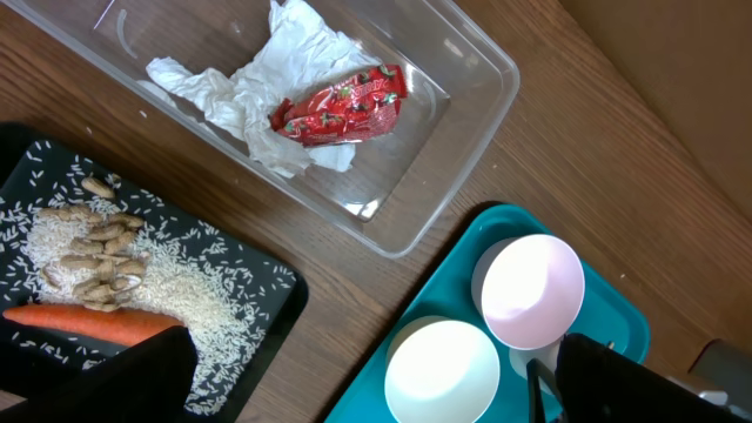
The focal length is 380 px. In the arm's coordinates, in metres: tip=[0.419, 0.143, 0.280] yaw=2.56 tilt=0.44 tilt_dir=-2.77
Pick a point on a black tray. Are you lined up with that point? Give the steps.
Black tray: pixel (35, 371)
Going straight down, the gripper lands at: (298, 219)
Offset right in the image ≈ -0.222 m
Offset up in the image ≈ -0.126 m
Image right, in the arm's axes = (cos(yaw), sin(yaw)) = (cos(2.56), sin(2.56)) = (-0.836, 0.549)
Image up, in the arm's axes = (-sin(yaw), cos(yaw)) = (-0.549, -0.836)
Move = offset right * image right + offset up * image up = -0.222 * (-0.836, 0.549) + (-0.126) * (-0.549, -0.836) = (0.255, -0.017) m
New position = tip + move = (0.419, 0.143) + (0.255, -0.017) = (0.674, 0.126) m
Length of the move = sqrt(0.255^2 + (-0.017)^2) = 0.256 m
Lined up (within 0.02 m)? 0.256 >= 0.02, so no
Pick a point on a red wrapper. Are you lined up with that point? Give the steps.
Red wrapper: pixel (348, 113)
Going straight down, the gripper lands at: (298, 219)
Offset right in the image ≈ 0.037 m
Offset up in the image ≈ 0.093 m
Image right, in the arm's axes = (cos(yaw), sin(yaw)) = (cos(2.56), sin(2.56)) = (-0.836, 0.549)
Image up, in the arm's axes = (-sin(yaw), cos(yaw)) = (-0.549, -0.836)
Move = offset right * image right + offset up * image up = 0.037 * (-0.836, 0.549) + 0.093 * (-0.549, -0.836) = (-0.082, -0.057) m
New position = tip + move = (0.419, 0.143) + (-0.082, -0.057) = (0.337, 0.086) m
Length of the move = sqrt((-0.082)^2 + (-0.057)^2) = 0.100 m
Lined up (within 0.02 m)? 0.100 >= 0.02, so no
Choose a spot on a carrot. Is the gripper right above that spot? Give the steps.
Carrot: pixel (123, 327)
Going straight down, the gripper lands at: (298, 219)
Offset right in the image ≈ -0.149 m
Offset up in the image ≈ -0.087 m
Image right, in the arm's axes = (cos(yaw), sin(yaw)) = (cos(2.56), sin(2.56)) = (-0.836, 0.549)
Image up, in the arm's axes = (-sin(yaw), cos(yaw)) = (-0.549, -0.836)
Move = offset right * image right + offset up * image up = -0.149 * (-0.836, 0.549) + (-0.087) * (-0.549, -0.836) = (0.172, -0.009) m
New position = tip + move = (0.419, 0.143) + (0.172, -0.009) = (0.591, 0.134) m
Length of the move = sqrt(0.172^2 + (-0.009)^2) = 0.172 m
Lined up (within 0.02 m)? 0.172 >= 0.02, so no
